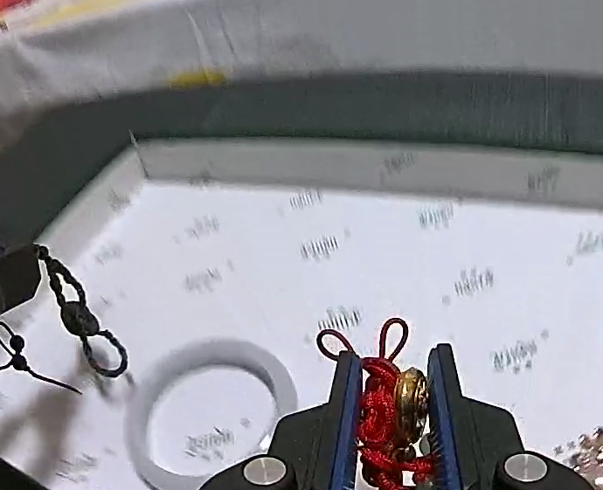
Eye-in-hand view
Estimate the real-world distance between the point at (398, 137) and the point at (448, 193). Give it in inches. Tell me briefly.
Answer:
The point at (398, 137) and the point at (448, 193) sit about 1.5 inches from each other.
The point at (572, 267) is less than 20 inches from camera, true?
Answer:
yep
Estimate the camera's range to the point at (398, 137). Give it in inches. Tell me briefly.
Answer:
The point at (398, 137) has a depth from the camera of 10.3 inches.
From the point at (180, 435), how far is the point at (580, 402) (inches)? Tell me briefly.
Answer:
Measured point to point, the point at (180, 435) and the point at (580, 402) are 5.8 inches apart.
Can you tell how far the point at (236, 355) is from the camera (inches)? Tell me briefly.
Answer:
The depth of the point at (236, 355) is 8.4 inches.
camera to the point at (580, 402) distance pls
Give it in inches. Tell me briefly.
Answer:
Relative to the camera, the point at (580, 402) sits at a depth of 6.4 inches.
